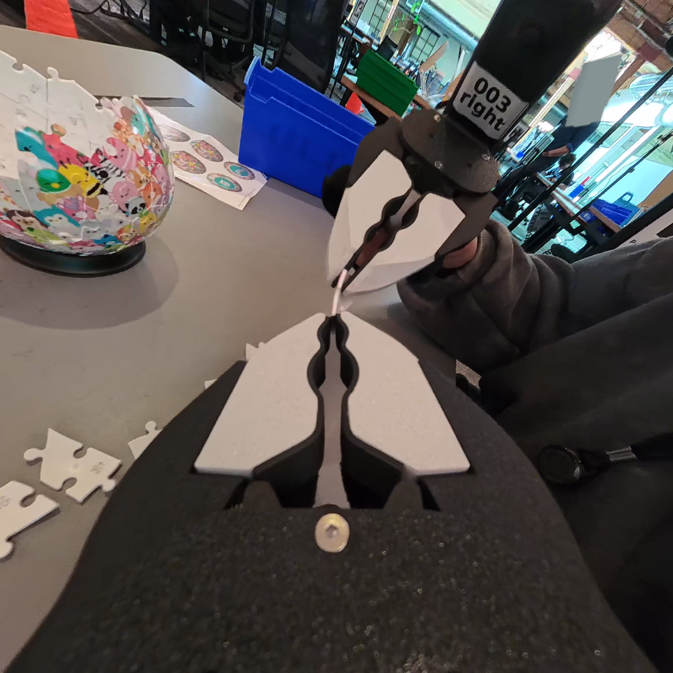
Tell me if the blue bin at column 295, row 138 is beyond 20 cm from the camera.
Yes.
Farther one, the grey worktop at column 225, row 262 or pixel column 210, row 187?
Pixel column 210, row 187.
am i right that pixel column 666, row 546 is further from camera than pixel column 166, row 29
No.
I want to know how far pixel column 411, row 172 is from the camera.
17.8 cm.
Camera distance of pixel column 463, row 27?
471.6 cm.
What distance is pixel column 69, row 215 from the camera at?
16.6 cm.
